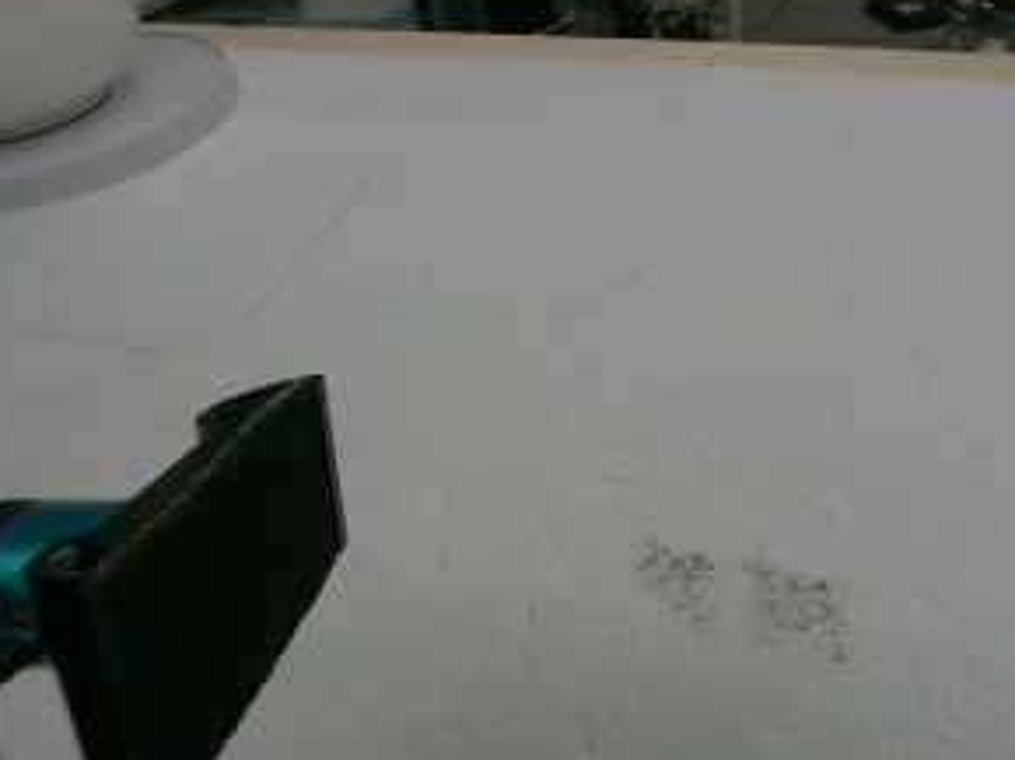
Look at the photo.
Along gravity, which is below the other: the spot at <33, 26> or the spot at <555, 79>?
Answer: spot at <555, 79>
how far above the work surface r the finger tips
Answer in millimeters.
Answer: 81
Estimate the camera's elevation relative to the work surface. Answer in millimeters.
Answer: 167
